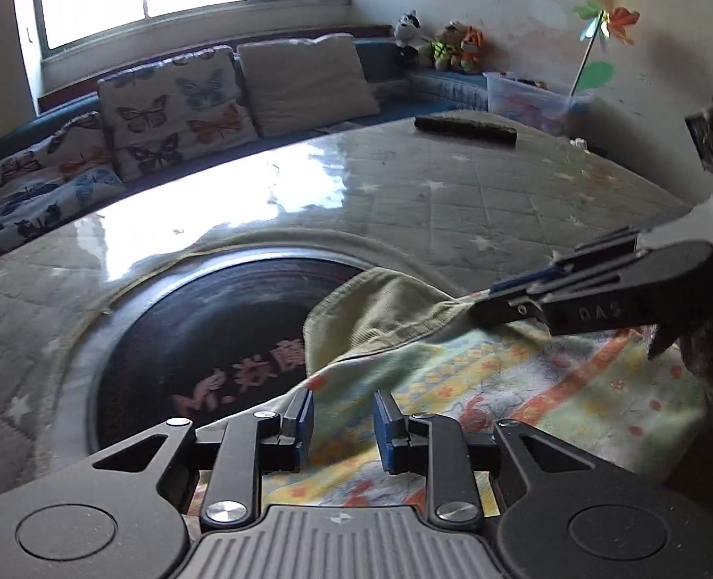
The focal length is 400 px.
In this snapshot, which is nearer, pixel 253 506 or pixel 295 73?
pixel 253 506

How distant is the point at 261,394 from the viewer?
0.715 feet

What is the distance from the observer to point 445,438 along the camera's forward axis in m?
0.095

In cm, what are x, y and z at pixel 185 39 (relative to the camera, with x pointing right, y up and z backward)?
(-102.0, 153.4, -189.4)

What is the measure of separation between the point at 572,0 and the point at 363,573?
6.444 feet

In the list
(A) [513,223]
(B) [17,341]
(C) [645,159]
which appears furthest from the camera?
(C) [645,159]

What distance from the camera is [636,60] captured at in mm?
1091

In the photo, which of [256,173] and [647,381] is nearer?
[647,381]

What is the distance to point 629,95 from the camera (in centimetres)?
119.9

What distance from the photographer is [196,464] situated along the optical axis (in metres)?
0.090

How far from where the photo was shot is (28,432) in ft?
0.595

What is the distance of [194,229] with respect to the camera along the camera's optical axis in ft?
1.196

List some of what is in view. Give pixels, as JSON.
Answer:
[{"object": "quilt-covered glass worktop", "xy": [446, 205]}]

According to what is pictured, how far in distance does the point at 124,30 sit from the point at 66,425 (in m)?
2.536

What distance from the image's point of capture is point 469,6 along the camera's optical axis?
64.22 inches

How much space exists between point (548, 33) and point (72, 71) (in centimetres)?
249.7

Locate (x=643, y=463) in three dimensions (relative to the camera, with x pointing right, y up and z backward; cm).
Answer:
(14.7, -8.6, -14.7)

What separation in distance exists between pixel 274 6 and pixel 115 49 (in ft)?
3.489
